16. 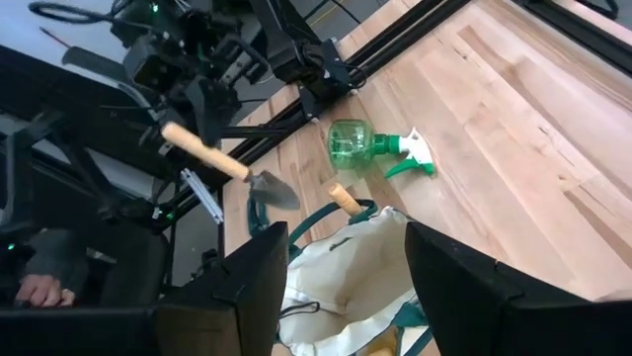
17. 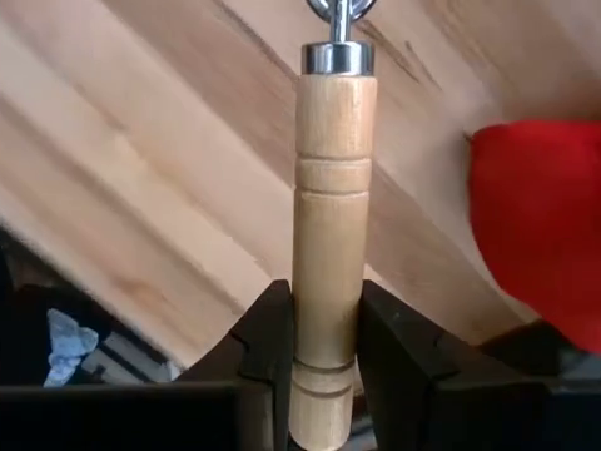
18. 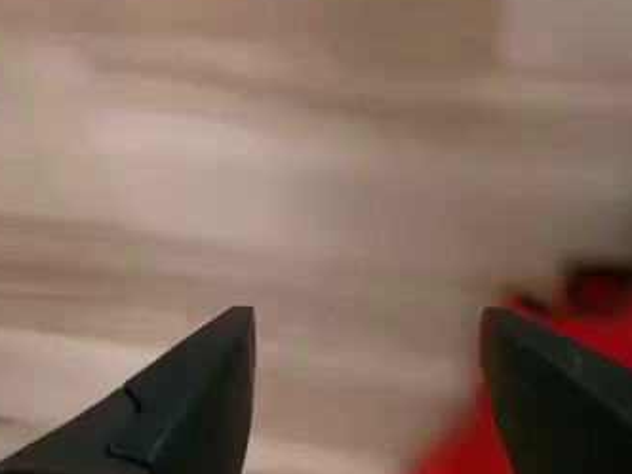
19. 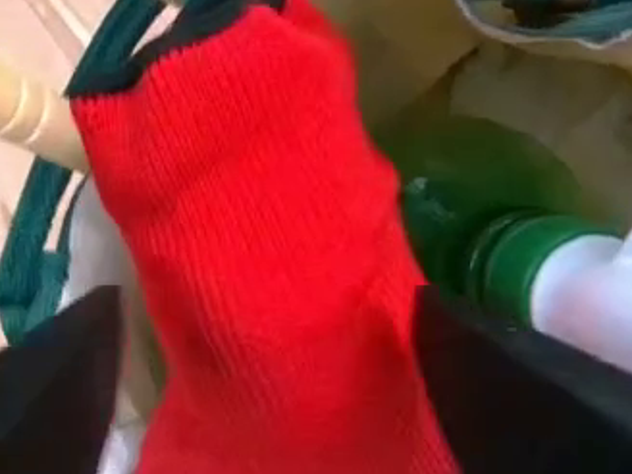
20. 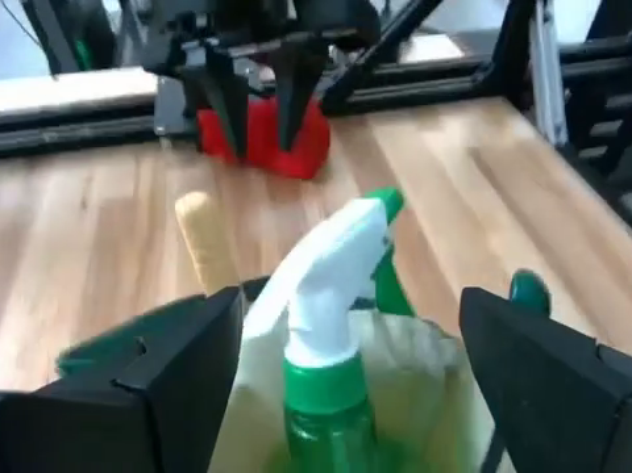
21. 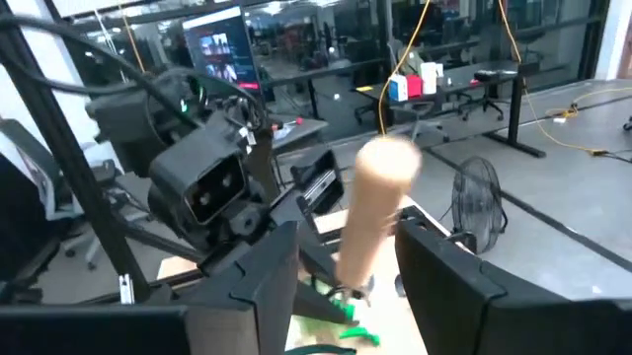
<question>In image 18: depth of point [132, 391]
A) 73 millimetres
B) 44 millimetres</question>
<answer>A)</answer>
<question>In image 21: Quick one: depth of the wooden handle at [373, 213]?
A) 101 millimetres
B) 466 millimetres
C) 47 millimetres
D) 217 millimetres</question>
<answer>A)</answer>
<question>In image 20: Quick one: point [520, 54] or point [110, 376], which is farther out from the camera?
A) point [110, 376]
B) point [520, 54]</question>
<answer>B)</answer>
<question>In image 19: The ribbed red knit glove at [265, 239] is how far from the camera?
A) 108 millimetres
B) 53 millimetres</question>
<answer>A)</answer>
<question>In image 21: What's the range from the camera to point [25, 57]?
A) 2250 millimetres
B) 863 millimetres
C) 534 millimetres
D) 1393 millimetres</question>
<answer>C)</answer>
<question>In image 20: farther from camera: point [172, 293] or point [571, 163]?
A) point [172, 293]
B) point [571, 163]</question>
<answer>B)</answer>
